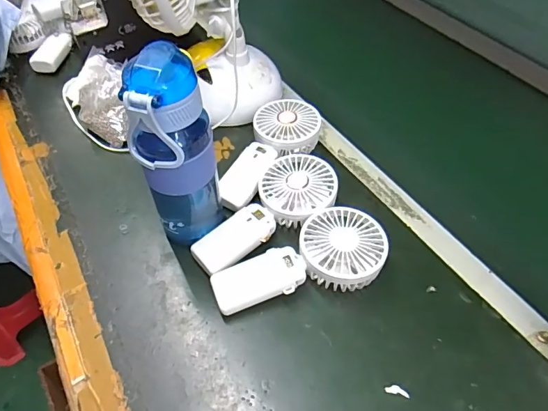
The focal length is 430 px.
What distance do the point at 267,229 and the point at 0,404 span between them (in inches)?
38.63

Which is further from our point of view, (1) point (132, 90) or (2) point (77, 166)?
(2) point (77, 166)

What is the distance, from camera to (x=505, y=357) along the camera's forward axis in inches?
16.34

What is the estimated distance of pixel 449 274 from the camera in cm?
47.0

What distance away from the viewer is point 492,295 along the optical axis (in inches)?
18.27

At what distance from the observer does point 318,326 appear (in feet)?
1.423

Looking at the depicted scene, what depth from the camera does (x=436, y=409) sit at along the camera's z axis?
38.9cm

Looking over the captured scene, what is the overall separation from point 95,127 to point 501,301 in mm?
550

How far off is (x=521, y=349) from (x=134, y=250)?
407mm

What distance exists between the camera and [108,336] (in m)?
0.423

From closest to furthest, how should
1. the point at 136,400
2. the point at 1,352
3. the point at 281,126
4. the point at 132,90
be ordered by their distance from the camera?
the point at 132,90, the point at 136,400, the point at 281,126, the point at 1,352

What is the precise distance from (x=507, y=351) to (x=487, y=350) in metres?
0.018

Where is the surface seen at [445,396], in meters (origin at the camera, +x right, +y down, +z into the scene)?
(0.152, 0.169, 0.395)

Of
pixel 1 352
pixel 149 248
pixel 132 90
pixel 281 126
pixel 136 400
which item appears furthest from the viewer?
pixel 1 352

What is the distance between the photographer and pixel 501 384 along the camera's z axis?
0.399 metres

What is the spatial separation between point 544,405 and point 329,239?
230mm

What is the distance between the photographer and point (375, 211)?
52.1 centimetres

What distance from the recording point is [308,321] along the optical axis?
0.437 meters

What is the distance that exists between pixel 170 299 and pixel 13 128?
1.319 ft

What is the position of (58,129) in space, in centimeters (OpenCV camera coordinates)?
(-32.6, -11.5, 62.3)

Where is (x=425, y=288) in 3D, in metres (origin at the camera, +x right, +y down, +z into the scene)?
(0.156, 0.086, 0.460)

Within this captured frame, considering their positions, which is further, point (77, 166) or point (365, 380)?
point (77, 166)

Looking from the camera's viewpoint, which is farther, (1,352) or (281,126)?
(1,352)
